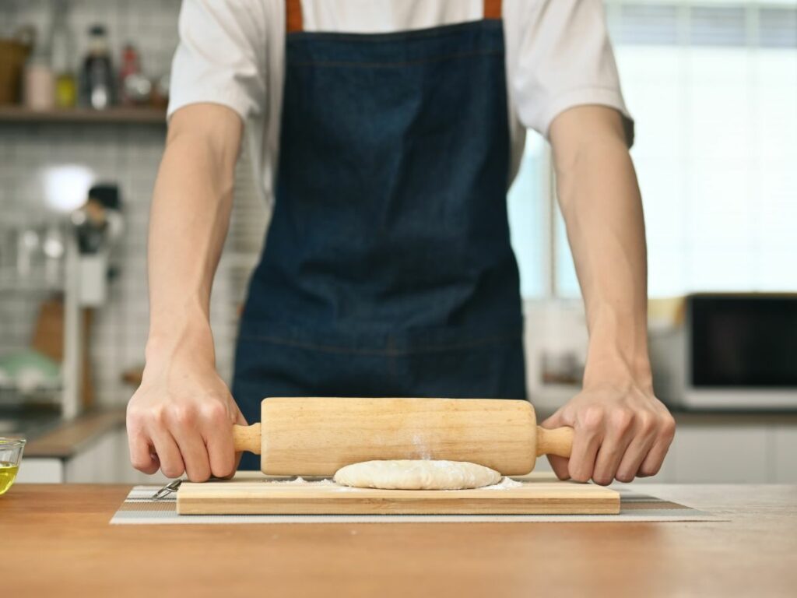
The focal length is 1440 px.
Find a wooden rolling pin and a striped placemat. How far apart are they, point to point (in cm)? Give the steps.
Wooden rolling pin: pixel (398, 433), depth ≈ 125.5 cm
Striped placemat: pixel (632, 509), depth ≈ 122.5 cm
Difference in the image plane ≈ 20.9 cm
Depth difference = 125.5 - 122.5 = 3.0 cm
Straight-line distance = √(difference in the image plane² + depth difference²) = √(20.9² + 3.0²) = 21.1 cm
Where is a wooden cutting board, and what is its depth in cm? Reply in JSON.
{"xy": [391, 501], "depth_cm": 117.2}
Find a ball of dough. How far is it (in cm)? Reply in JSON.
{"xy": [416, 474], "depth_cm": 120.0}
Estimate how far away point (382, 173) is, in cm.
168.1
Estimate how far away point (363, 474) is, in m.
1.21
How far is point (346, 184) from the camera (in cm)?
169.0
